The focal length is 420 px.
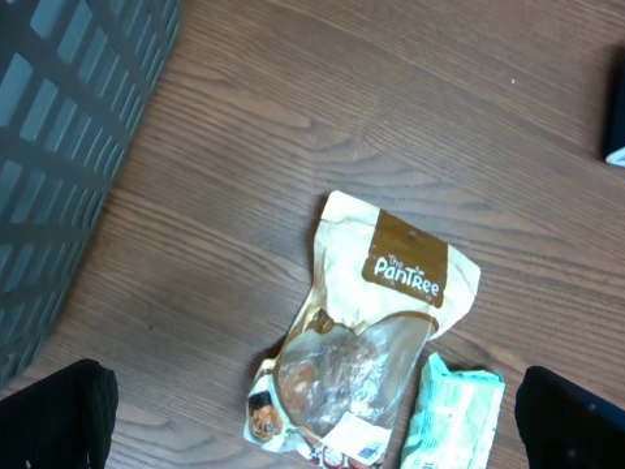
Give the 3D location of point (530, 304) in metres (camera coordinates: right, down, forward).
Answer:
(0.207, 0.066, 0.398)

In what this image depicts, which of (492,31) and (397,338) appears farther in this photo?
(492,31)

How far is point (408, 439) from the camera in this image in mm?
365

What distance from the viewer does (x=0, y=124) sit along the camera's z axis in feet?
0.528

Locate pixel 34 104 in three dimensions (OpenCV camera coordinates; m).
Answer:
(-0.119, -0.055, 0.180)

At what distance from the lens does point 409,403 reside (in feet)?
1.236

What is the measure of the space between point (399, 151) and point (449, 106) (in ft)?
0.221

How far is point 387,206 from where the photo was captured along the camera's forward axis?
38.3 centimetres

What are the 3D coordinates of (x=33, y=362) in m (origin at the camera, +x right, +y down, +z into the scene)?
(-0.226, 0.104, 0.339)

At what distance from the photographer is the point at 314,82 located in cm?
37.9

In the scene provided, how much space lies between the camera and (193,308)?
14.09 inches

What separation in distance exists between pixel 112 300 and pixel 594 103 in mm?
487

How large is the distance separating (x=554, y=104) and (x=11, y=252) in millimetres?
456

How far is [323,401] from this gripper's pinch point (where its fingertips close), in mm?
250

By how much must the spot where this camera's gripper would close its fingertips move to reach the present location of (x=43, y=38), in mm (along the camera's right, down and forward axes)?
(-105, -111, 70)

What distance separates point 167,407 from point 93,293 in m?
0.113

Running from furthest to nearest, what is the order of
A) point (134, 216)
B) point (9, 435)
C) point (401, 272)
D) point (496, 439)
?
point (496, 439), point (134, 216), point (401, 272), point (9, 435)

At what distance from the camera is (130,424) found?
1.142ft

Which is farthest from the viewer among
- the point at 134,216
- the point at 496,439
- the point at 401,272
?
the point at 496,439

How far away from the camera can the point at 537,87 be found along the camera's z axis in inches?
16.07

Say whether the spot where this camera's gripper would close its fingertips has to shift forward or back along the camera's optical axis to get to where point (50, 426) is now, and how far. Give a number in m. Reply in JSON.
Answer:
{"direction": "back", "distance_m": 0.019}

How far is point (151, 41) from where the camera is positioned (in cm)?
28.9

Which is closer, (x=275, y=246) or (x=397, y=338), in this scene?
(x=397, y=338)

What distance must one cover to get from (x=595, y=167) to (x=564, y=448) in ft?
1.373

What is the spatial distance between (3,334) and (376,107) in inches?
12.88

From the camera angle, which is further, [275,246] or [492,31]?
[492,31]

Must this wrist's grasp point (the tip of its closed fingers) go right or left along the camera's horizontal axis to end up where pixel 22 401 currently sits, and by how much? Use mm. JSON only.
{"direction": "left", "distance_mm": 48}
